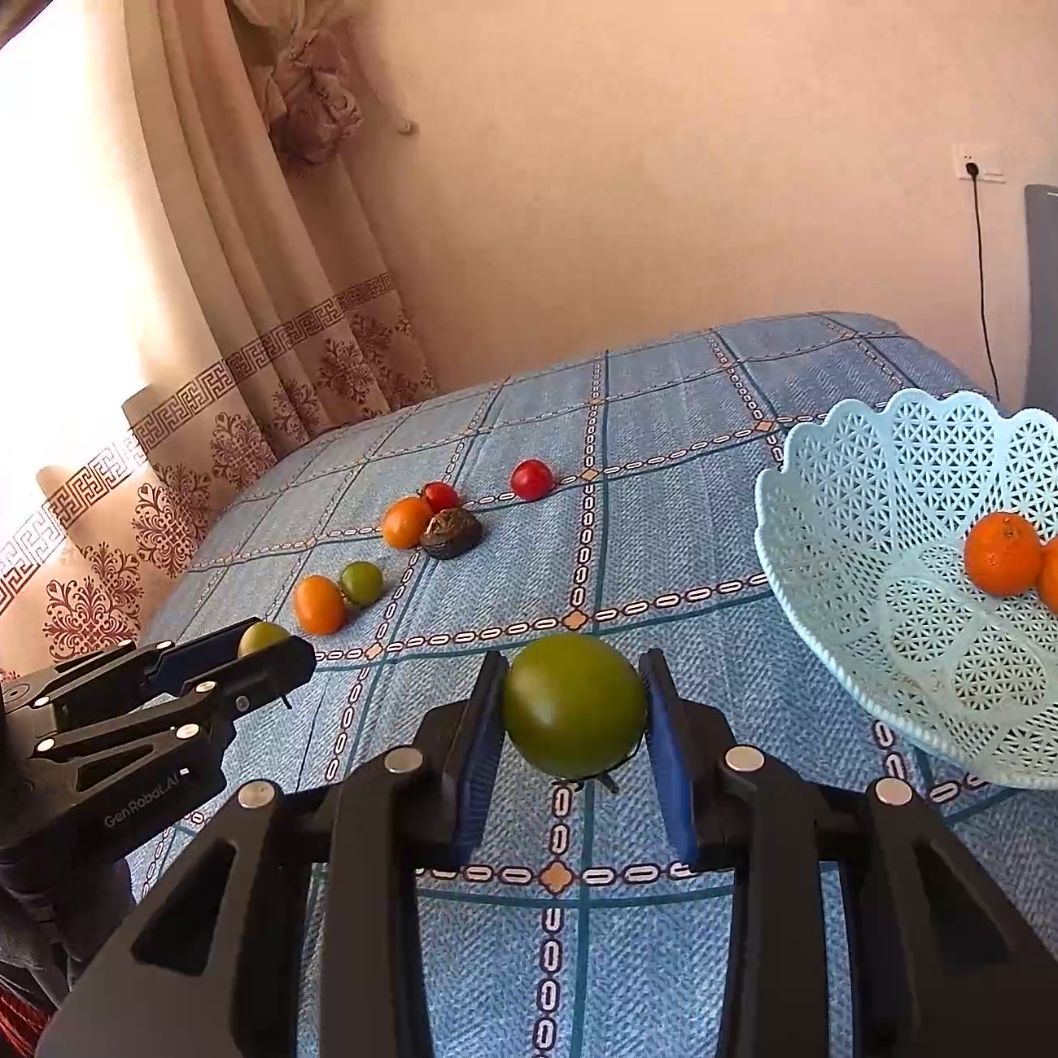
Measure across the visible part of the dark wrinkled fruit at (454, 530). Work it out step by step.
Actual size ≈ 4.0 cm
Endpoints: (425, 550), (475, 517)
Size in pixels = √((475 − 425)² + (550 − 517)²) = 60 px
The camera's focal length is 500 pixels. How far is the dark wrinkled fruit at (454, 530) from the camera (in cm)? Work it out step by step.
Distance = focal length × actual size ÷ size in pixels = 500 × 4.0 ÷ 60 = 33.3 cm
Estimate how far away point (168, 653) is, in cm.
14.0
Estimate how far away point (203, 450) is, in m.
0.60
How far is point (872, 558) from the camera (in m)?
0.20
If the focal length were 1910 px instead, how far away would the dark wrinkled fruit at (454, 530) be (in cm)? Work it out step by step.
Distance = focal length × actual size ÷ size in pixels = 1910 × 4.0 ÷ 60 = 127.3 cm
